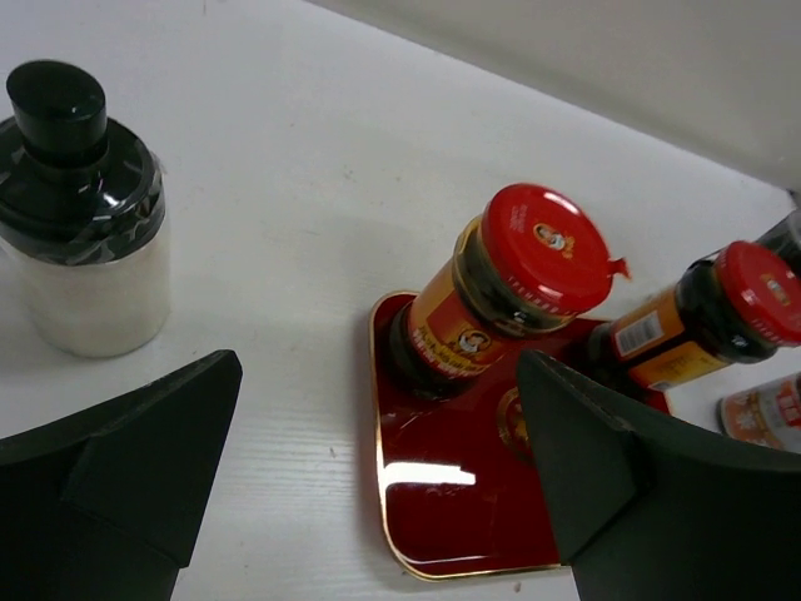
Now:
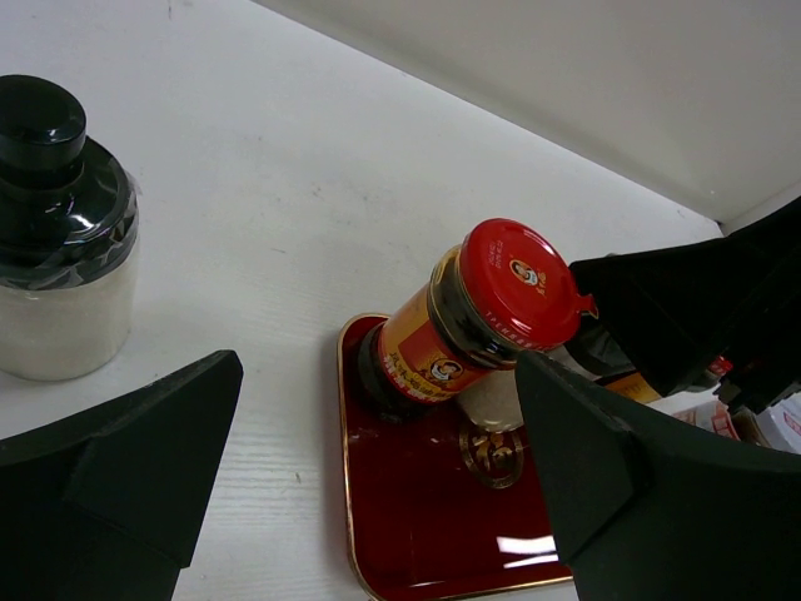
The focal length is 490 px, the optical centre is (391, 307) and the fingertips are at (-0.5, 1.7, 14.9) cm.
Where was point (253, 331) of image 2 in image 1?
[288, 310]
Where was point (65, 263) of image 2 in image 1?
[95, 238]
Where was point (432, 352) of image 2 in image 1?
[459, 323]
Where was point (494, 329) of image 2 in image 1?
[521, 298]
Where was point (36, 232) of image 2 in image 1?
[67, 208]
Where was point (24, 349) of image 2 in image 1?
[71, 326]
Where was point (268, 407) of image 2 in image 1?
[302, 383]
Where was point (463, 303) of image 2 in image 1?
[488, 272]
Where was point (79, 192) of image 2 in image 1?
[106, 171]
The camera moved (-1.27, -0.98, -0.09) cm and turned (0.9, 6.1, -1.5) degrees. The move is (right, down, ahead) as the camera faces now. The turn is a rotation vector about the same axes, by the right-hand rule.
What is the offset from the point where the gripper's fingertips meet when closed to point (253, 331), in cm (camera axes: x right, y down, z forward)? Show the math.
Match in image 1: (288, 310)
Lens distortion: small
Corrected for the turn = (288, 310) rotated by (-0.9, -6.1, 1.5) degrees = (232, 314)
Shift in x = 232 - 253 = -21 px
Pixels from centre = 232 - 391 = -159 px
Depth = (focal length * move right - pixels from centre * move ahead) / shift = (490 * (-1.27) - (-159) * (-0.09)) / (-21) = (-622.3 - 14.31) / (-21) = -636.61 / (-21) = 30.3 cm
Right of the camera = (x - centre x) * depth / focal length = (253 - 391) * 30.3 / 490 = -8.5 cm
Down from the camera = (y - centre y) * depth / focal length = (331 - 307) * 30.3 / 490 = 1.5 cm
Offset = (right, down, depth) - fingertips = (-8.5, 1.5, 30.3) - (-0.5, 1.7, 14.9) = (-8.0, -0.2, 15.4) cm
Between the fingers? no
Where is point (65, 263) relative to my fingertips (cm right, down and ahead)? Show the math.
Match in image 1: (95, 238)
Lens distortion: small
Corrected for the turn = (95, 238) rotated by (-0.9, -6.1, 1.5) degrees = (21, 232)
Shift in x = 21 - 65 = -44 px
Pixels from centre = 21 - 391 = -370 px
Depth = (focal length * move right - pixels from centre * move ahead) / shift = (490 * (-1.27) - (-370) * (-0.09)) / (-44) = (-622.3 - 33.3) / (-44) = -655.6 / (-44) = 14.9 cm
Right of the camera = (x - centre x) * depth / focal length = (65 - 391) * 14.9 / 490 = -9.9 cm
Down from the camera = (y - centre y) * depth / focal length = (263 - 307) * 14.9 / 490 = -1.3 cm
Offset = (right, down, depth) - fingertips = (-9.9, -1.3, 14.9) - (-0.5, 1.7, 14.9) = (-9.4, -3.0, 0.0) cm
Between the fingers? no
